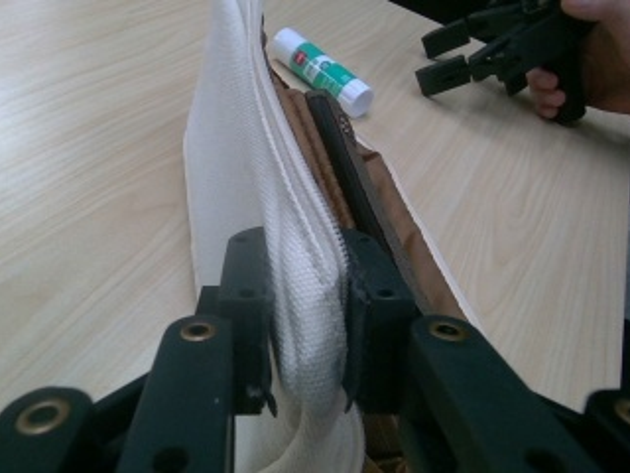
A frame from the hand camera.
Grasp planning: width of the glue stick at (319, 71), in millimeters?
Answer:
Around 23 millimeters across.
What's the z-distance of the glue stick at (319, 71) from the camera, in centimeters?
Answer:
Estimated at 32.6 centimeters.
